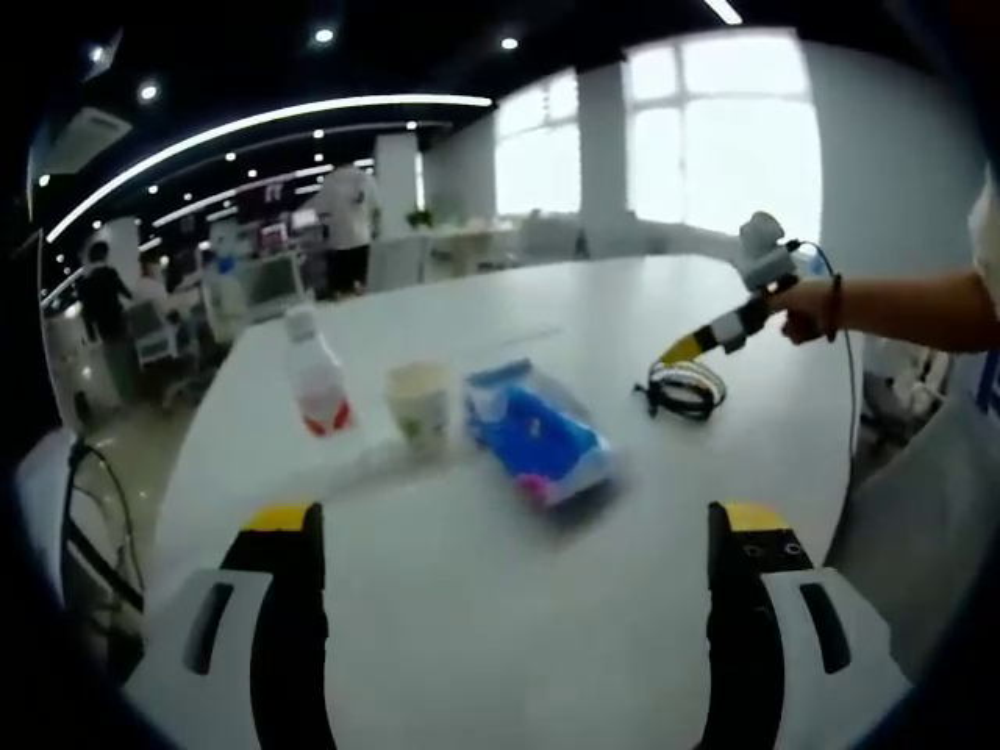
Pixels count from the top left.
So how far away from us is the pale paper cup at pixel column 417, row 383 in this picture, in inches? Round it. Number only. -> 13
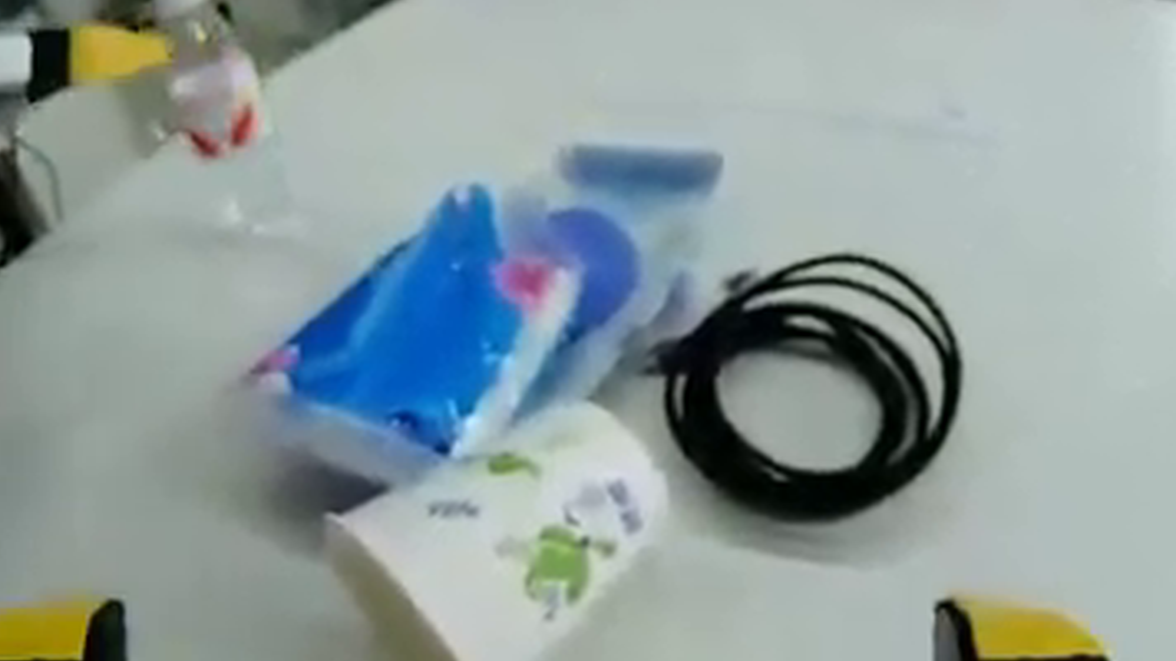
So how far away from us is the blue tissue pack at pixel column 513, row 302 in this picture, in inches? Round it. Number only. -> 11
